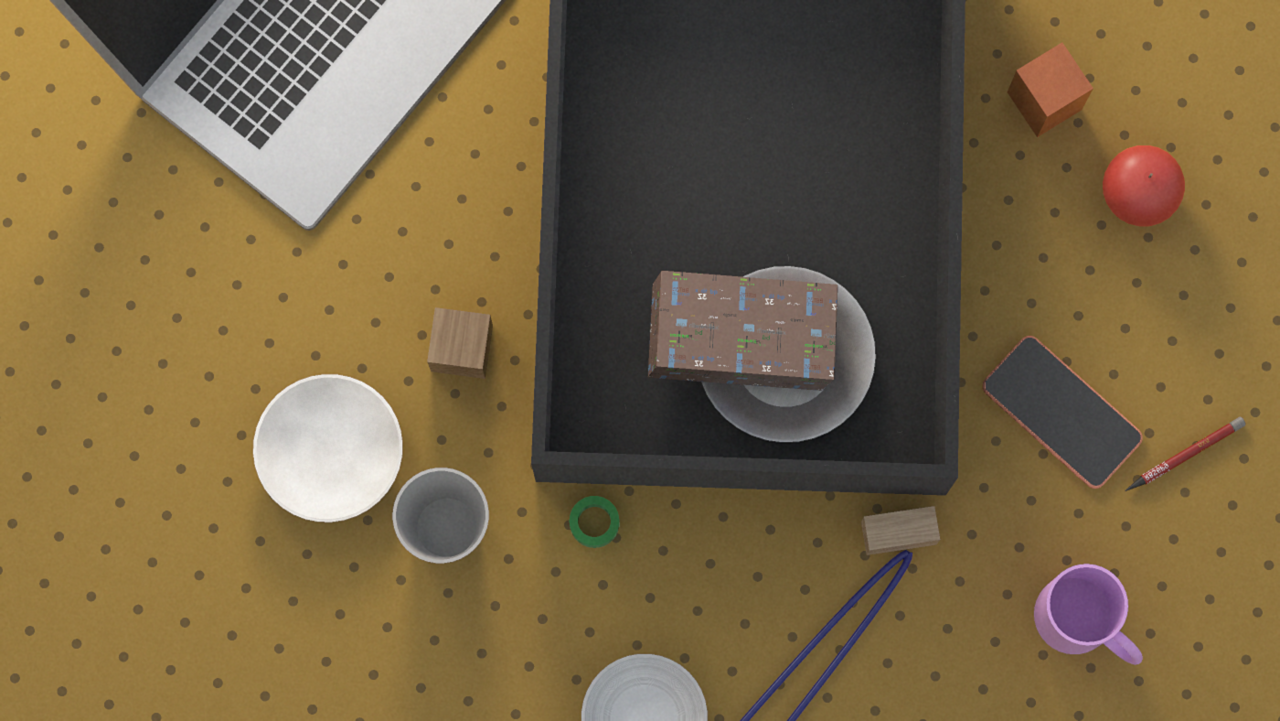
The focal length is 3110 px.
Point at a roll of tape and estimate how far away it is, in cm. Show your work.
Location: (585, 505)
Endpoints: (594, 496), (594, 547)
Size in the image = 547 - 496 = 51 px
Physical size ≈ 5.0 cm
Depth = focal length * physical size / size in the image = 3110 * 5.0 / 51 = 304.9 cm
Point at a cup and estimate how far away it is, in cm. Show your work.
Location: (441, 515)
Endpoints: (393, 515), (487, 515)
Size in the image = 487 - 393 = 94 px
Physical size ≈ 9.3 cm
Depth = focal length * physical size / size in the image = 3110 * 9.3 / 94 = 307.7 cm
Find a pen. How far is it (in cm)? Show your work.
Location: (1189, 453)
Endpoints: (1125, 490), (1243, 420)
Size in the image = sqrt((1243 - 1125)^2 + (490 - 420)^2) = 137 px
Physical size ≈ 13.6 cm
Depth = focal length * physical size / size in the image = 3110 * 13.6 / 137 = 308.7 cm
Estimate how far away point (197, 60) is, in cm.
309.4
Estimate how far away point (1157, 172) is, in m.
3.01
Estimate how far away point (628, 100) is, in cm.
309.6
